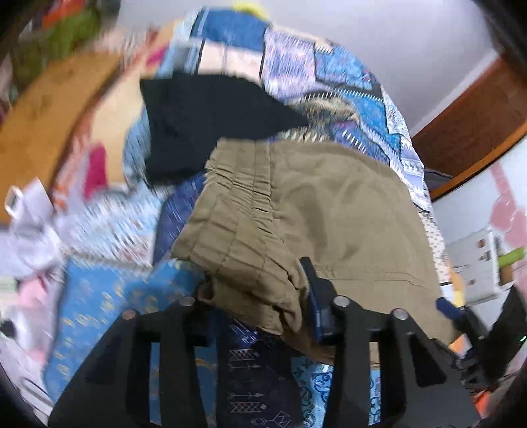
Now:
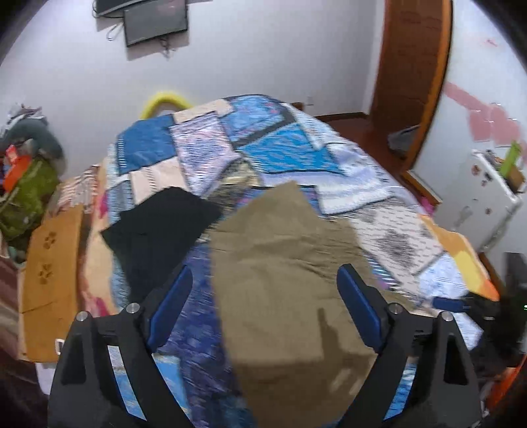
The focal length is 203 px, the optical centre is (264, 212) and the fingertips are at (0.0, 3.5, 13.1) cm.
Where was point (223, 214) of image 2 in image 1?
[308, 127]
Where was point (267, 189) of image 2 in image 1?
[364, 133]
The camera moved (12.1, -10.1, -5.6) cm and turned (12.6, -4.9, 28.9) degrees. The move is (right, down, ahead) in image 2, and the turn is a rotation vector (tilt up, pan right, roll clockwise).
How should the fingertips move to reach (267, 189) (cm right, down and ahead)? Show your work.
In image 1: (364, 133)
Lens distortion: too large to triangulate
Estimated depth: about 37.8 cm
Right of the camera = (x - centre x) * depth / focal length = (267 - 264) * 37.8 / 203 = 0.6 cm
Down from the camera = (y - centre y) * depth / focal length = (189 - 212) * 37.8 / 203 = -4.3 cm
From the fingertips = (right, down, depth) - fingertips = (0.6, -4.3, 37.8) - (0.0, 3.5, 13.1) = (0.6, -7.8, 24.7) cm
Would closing now pinch that exact spot? no
